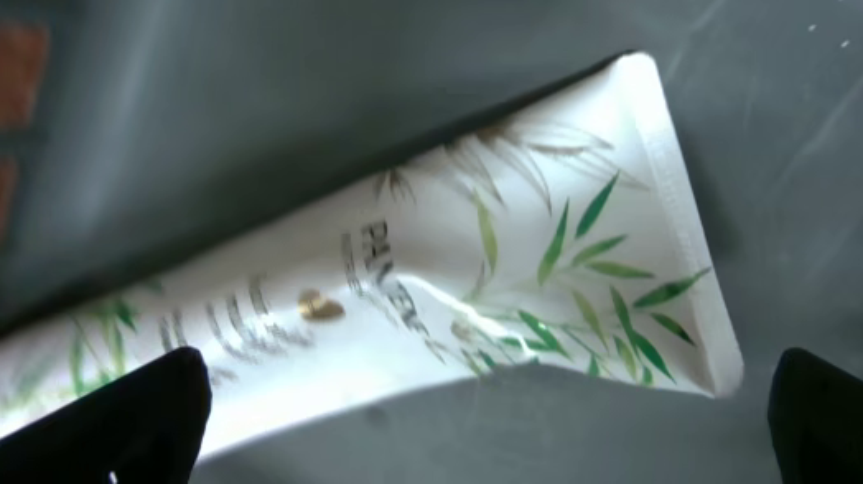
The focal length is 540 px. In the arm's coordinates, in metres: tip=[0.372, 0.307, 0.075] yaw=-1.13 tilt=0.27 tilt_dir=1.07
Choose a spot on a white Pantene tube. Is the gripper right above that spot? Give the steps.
White Pantene tube: pixel (508, 254)
Going straight down, the gripper lands at: (490, 324)
Gap right in the image ≈ 0.002 m
Gap up in the image ≈ 0.014 m
Image right, in the arm's axes = (cos(yaw), sin(yaw)) = (cos(-1.13), sin(-1.13)) = (0.427, -0.904)
Image up, in the arm's axes = (-sin(yaw), cos(yaw)) = (0.904, 0.427)
Move = gap right * image right + gap up * image up = 0.002 * (0.427, -0.904) + 0.014 * (0.904, 0.427) = (0.014, 0.004) m
Goal = tip + move = (0.372, 0.307) + (0.014, 0.004) = (0.386, 0.311) m
Distance to move = sqrt(0.014^2 + 0.004^2) = 0.015 m
Lined up (within 0.02 m)? 0.015 < 0.02, so yes
